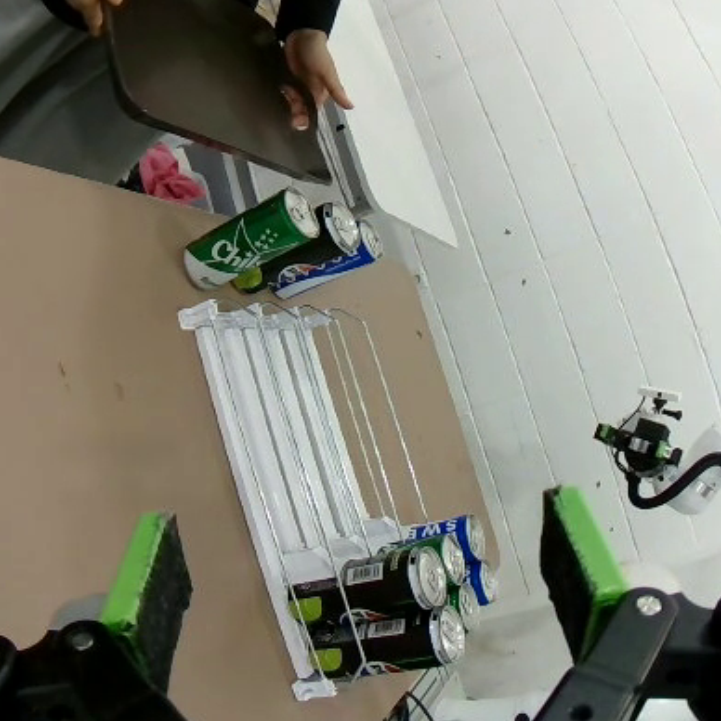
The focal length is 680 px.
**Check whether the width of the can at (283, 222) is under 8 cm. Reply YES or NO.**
YES

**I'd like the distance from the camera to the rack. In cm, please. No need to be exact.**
The rack sits about 71 cm away.

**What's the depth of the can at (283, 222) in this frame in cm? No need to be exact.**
Around 58 cm.

